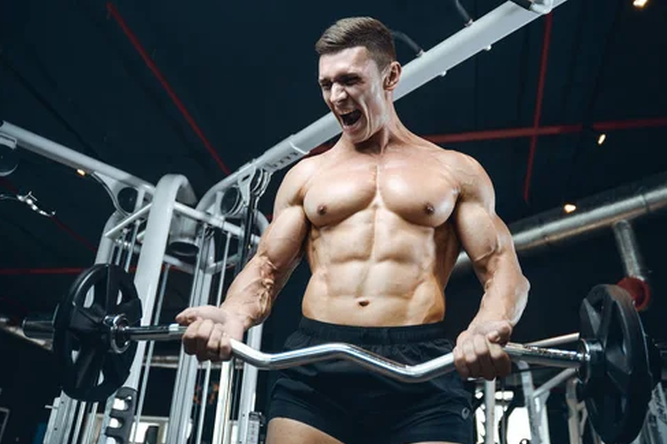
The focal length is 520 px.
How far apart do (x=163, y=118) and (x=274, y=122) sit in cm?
106

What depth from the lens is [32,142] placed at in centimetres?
357

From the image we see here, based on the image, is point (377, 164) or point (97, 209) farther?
point (97, 209)

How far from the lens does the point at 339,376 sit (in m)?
1.34

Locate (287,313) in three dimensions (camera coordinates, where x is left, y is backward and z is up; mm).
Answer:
(575, -6610, -1149)

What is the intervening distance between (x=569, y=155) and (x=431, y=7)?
2.45 metres

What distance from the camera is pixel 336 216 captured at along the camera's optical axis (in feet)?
5.22

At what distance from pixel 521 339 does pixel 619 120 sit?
10.9 feet

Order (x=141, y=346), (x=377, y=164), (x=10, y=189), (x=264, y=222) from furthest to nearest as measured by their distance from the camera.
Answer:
(x=10, y=189), (x=264, y=222), (x=141, y=346), (x=377, y=164)

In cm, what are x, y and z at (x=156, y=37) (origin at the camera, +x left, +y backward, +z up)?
(140, -408, 146)

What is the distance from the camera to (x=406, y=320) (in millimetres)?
1390

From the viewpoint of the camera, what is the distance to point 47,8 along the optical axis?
3.91m

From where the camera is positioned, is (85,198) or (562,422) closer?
(85,198)

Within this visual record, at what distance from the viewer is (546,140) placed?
16.2 feet

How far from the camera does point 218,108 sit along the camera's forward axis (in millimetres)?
4833

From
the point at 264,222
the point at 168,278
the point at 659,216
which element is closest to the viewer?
the point at 264,222

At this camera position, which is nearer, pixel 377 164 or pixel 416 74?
pixel 377 164

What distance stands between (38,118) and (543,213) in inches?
202

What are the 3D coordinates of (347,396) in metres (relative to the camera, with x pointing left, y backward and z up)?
(-0.04, -1.34, -0.44)

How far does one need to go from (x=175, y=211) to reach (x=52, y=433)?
1.47m

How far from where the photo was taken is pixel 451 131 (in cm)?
490

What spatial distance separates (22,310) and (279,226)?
33.9 ft

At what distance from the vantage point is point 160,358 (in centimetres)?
1006
